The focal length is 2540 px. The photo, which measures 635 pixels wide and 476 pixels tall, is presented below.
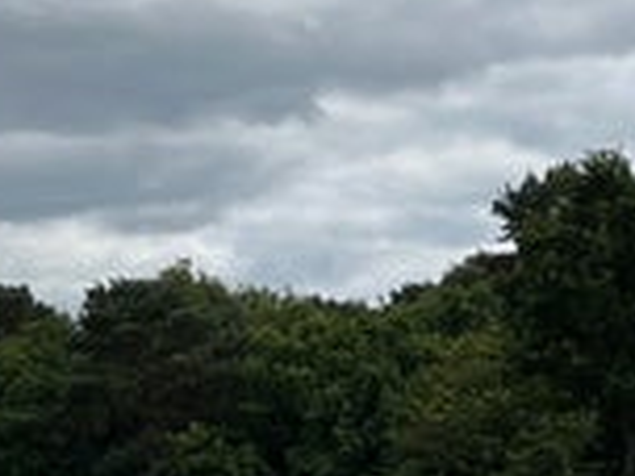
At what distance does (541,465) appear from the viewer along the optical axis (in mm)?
68747

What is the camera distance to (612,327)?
7216cm

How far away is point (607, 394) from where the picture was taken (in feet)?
237

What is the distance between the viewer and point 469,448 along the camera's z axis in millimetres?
70137

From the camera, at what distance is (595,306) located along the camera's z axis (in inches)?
2820

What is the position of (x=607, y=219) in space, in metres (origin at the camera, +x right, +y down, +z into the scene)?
(8.24, -0.54, 72.40)

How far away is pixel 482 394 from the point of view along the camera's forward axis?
72.1m

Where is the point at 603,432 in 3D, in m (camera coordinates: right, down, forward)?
(8.14, 5.52, 72.72)

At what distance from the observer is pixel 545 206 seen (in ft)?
241

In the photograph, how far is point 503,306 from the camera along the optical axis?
245ft

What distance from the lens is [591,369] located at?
72608 mm
